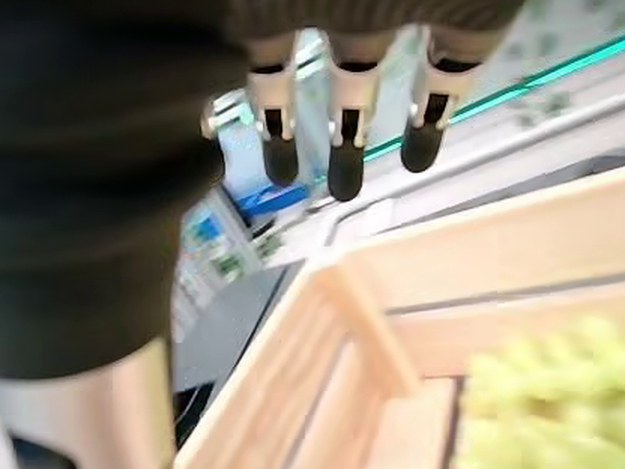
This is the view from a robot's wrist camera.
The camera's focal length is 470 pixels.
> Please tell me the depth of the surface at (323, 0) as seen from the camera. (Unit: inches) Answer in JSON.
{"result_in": 3}
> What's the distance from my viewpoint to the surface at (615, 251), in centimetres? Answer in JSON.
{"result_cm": 24}
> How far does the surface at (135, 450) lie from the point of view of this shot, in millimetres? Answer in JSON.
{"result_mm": 74}
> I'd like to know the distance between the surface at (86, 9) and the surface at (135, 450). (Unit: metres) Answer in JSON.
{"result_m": 0.06}
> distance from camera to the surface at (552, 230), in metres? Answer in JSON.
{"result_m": 0.25}
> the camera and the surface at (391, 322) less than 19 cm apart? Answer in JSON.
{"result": false}
